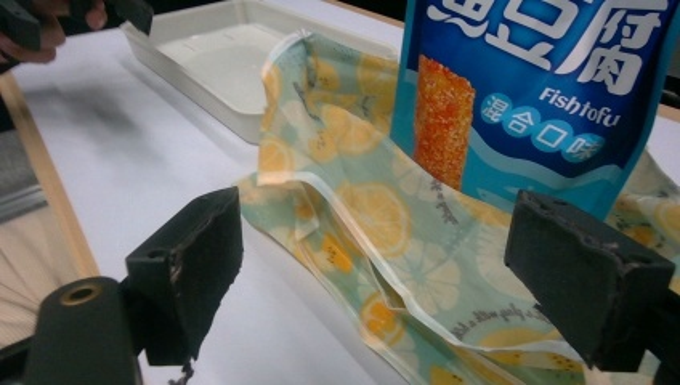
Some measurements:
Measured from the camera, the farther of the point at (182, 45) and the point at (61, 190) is the point at (182, 45).
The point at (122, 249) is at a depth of 23.6 cm.
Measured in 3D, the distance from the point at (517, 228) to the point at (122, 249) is 24.5 cm.
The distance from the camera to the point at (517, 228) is 8.9 cm.
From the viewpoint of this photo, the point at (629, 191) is 19.8 cm away.
